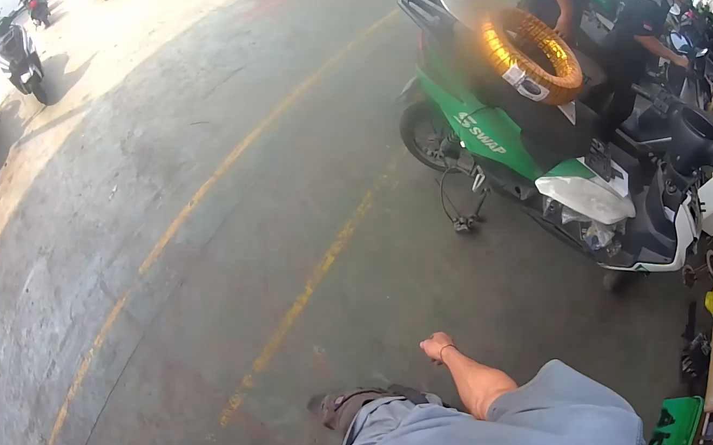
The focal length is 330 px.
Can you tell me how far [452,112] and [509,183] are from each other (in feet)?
1.255

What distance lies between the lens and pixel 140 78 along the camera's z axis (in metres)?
2.119

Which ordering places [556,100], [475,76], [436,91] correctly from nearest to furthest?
[556,100] < [475,76] < [436,91]

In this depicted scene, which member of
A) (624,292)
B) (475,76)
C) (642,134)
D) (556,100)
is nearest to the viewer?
(556,100)

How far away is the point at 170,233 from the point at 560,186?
6.401 ft

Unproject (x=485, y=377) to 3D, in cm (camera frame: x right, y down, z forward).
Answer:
(19.9, 25.0, 45.8)

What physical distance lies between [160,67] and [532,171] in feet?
9.154

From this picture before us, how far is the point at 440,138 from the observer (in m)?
1.513

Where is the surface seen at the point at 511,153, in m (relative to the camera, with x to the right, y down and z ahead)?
(0.581, -0.258, 1.142)

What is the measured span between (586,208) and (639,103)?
5.956 ft

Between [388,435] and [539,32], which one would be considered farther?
[539,32]

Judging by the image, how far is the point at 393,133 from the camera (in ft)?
6.498

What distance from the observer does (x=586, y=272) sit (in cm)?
138.0

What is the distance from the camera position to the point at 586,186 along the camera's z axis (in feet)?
3.597

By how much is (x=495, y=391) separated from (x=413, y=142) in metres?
1.368

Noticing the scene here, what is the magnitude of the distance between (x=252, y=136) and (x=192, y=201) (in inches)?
22.20

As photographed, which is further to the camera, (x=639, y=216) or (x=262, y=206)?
(x=262, y=206)

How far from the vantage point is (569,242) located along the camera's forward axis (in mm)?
1333

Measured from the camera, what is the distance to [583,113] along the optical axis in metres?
1.011

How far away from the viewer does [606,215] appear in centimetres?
107.3

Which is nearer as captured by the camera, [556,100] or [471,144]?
[556,100]

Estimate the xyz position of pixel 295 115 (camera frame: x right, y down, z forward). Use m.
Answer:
(-0.397, -0.671, 2.020)

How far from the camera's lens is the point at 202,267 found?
5.163ft
